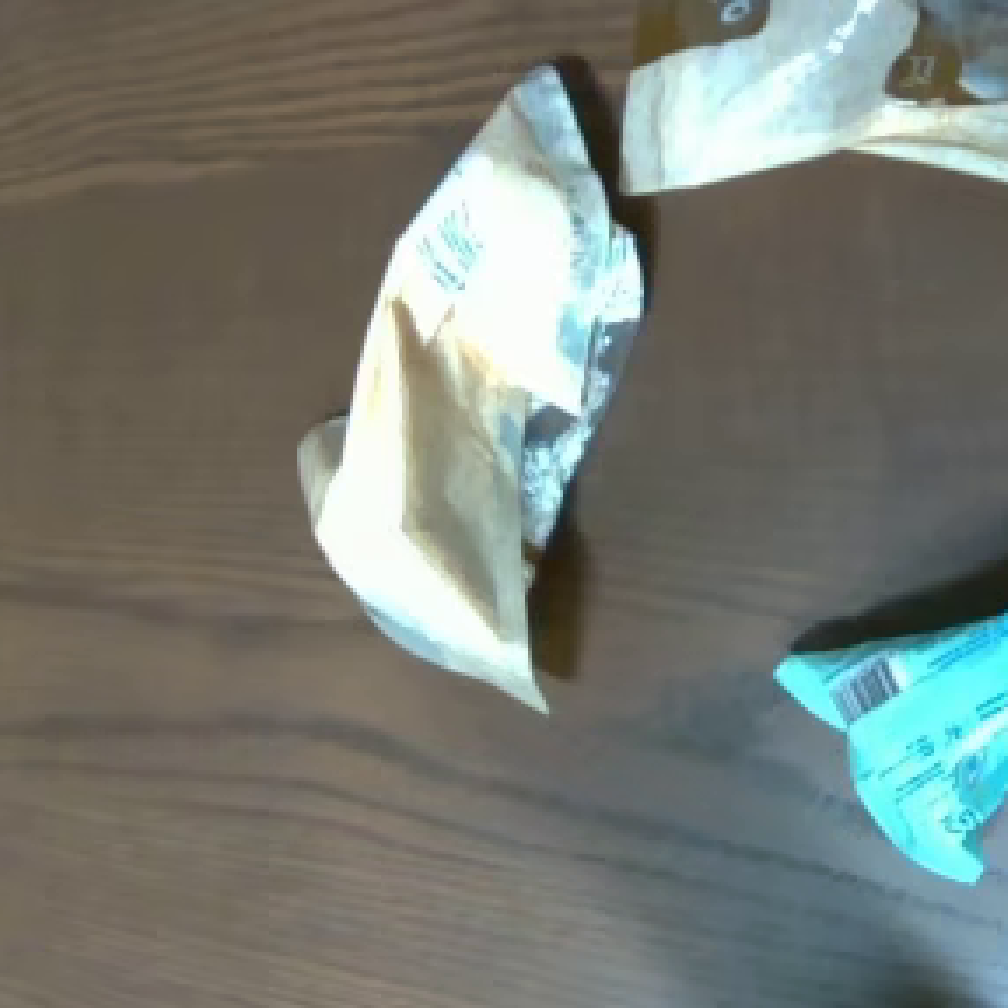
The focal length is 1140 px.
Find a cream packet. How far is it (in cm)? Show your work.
Position in the image: (435, 474)
Edges: (405, 644), (545, 69)
Apparent span = √((545 − 405)² + (644 − 69)²) = 592 px
Real span ≈ 20.5 cm
Depth = focal length × real span / apparent span = 1140 × 20.5 / 592 = 39.5 cm
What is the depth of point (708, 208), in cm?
39.3
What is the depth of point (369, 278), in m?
0.46
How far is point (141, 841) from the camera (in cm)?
50.1
